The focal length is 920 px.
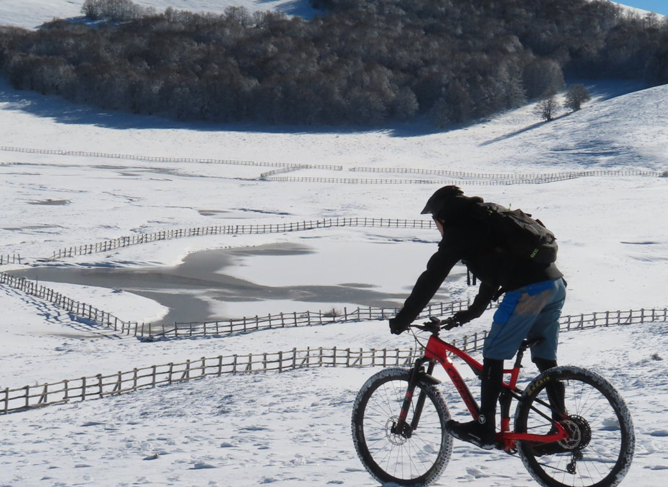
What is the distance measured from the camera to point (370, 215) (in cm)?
5108

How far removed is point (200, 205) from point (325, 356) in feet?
109

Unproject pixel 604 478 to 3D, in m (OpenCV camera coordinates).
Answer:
(1.88, 1.64, 6.70)

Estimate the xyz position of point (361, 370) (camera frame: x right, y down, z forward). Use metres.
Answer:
(0.49, 2.36, 17.40)

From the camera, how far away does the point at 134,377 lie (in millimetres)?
17488

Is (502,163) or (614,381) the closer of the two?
(614,381)

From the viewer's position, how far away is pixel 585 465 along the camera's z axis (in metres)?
6.82

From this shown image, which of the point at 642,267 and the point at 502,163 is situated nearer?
the point at 642,267

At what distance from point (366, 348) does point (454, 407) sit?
35.2ft

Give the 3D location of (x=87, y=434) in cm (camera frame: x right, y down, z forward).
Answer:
(-326, 253, 1212)

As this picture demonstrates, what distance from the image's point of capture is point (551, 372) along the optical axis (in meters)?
6.59

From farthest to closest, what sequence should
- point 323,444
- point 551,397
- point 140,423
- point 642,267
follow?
point 642,267 > point 140,423 > point 323,444 > point 551,397

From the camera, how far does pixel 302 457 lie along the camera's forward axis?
354 inches

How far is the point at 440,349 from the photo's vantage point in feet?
21.9

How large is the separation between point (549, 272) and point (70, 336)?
21.5 meters

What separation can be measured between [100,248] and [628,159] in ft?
159

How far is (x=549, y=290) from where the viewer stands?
6321 mm

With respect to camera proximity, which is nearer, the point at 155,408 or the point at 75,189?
the point at 155,408

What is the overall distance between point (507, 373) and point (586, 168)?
229ft

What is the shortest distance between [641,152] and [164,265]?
49.5 meters

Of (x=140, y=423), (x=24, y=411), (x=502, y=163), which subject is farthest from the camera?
(x=502, y=163)

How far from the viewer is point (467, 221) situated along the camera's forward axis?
6.23m

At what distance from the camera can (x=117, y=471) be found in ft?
29.9
